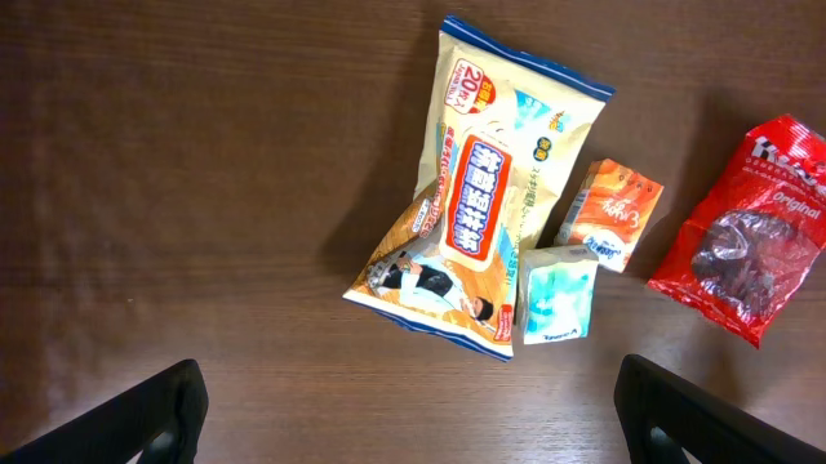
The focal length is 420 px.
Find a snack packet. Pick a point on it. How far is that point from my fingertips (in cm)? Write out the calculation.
Where the fingertips would meet: at (410, 381), depth ≈ 9.5 cm
Snack packet: at (484, 232), depth ≈ 30.4 cm
Forward = object depth - fingertip depth = 30.4 - 9.5 = 20.9 cm
Right of the fingertips ≈ 5.2 cm
Down from the fingertips ≈ -3.4 cm
Straight-line distance = sqrt(forward^2 + right^2 + down^2) = sqrt(20.9^2 + 5.2^2 + (-3.4)^2) = 21.8 cm
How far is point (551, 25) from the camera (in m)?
0.33
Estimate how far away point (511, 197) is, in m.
0.31
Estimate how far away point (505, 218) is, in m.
0.31
